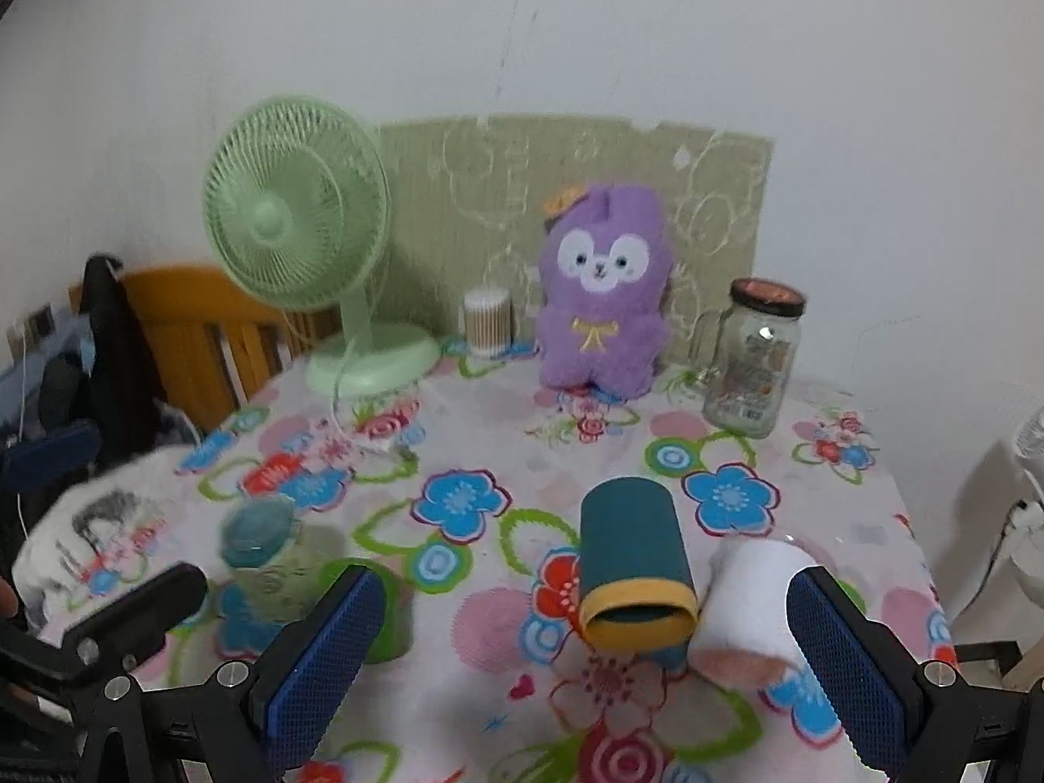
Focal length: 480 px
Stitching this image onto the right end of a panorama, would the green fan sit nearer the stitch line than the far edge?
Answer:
Yes
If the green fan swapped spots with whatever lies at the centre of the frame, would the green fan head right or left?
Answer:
Right
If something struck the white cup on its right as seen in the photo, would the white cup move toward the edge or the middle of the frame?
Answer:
The middle
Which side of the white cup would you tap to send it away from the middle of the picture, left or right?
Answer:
Left
